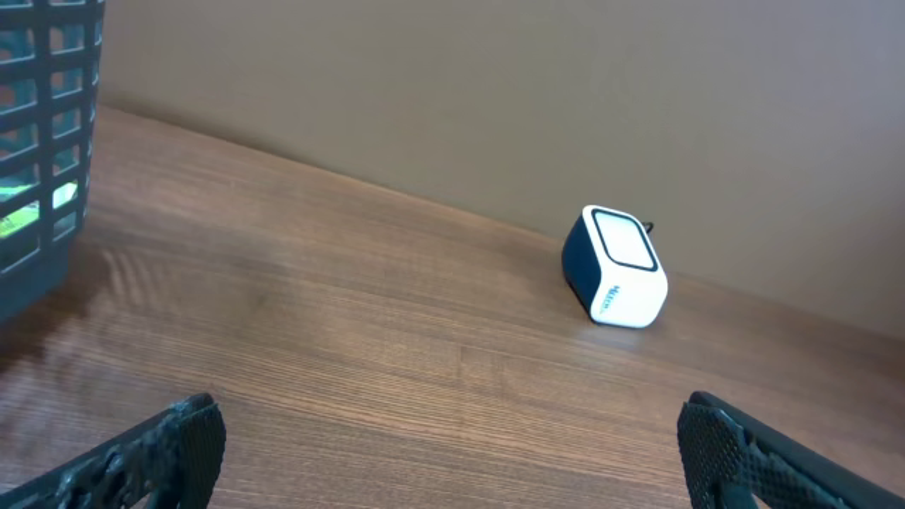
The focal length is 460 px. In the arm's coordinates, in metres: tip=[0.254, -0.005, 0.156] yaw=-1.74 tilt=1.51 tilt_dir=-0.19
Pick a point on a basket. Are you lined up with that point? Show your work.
Basket: pixel (48, 27)
Going straight down, the gripper lands: below the image
Offset right in the image ~ -0.201 m
Offset up in the image ~ 0.175 m
Image right, in the arm's axes = (cos(yaw), sin(yaw)) = (cos(-1.74), sin(-1.74)) = (-0.168, -0.986)
Image up, in the arm's axes = (-sin(yaw), cos(yaw)) = (0.986, -0.168)
Move = offset right * image right + offset up * image up = -0.201 * (-0.168, -0.986) + 0.175 * (0.986, -0.168) = (0.206, 0.169) m
New position = tip + move = (0.254, -0.005) + (0.206, 0.169) = (0.460, 0.164) m
Distance to move = sqrt(0.206**2 + 0.169**2) = 0.266 m
Lined up (within 0.02 m)? 0.266 >= 0.02, so no
